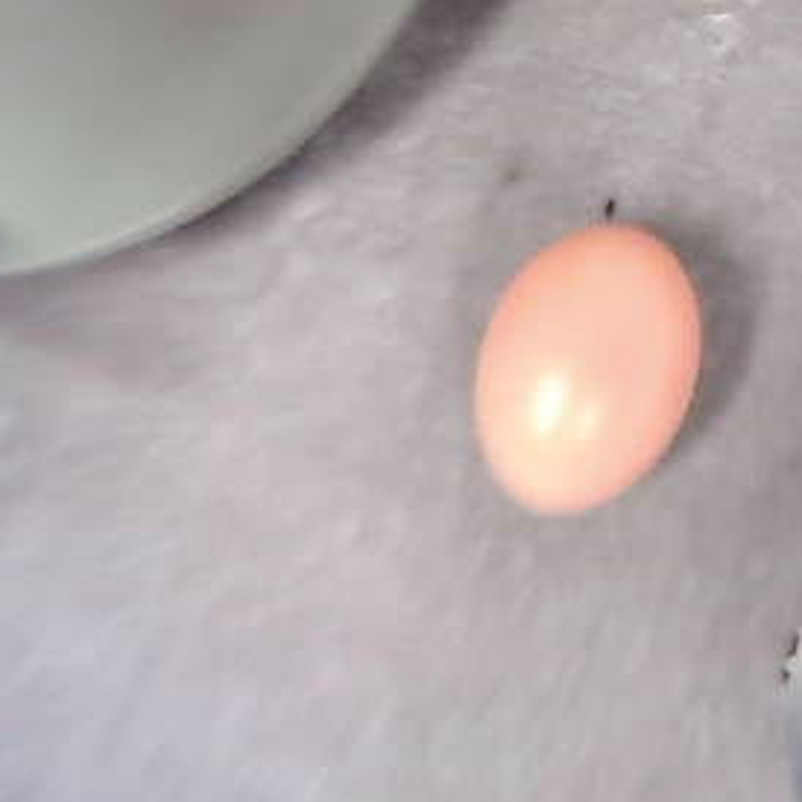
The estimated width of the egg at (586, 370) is 4.3 centimeters.
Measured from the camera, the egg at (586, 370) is 25.9 centimeters away.
